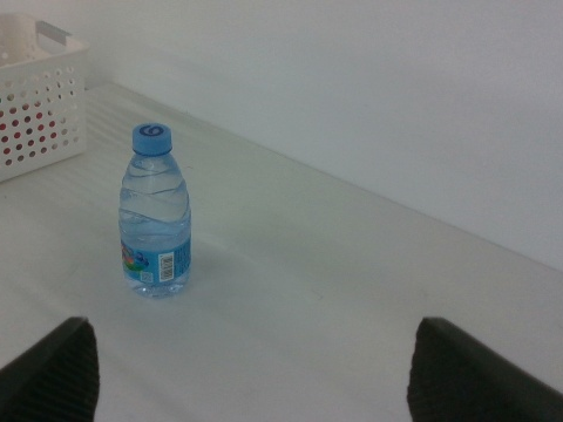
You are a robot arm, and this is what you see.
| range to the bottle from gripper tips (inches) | 13 |
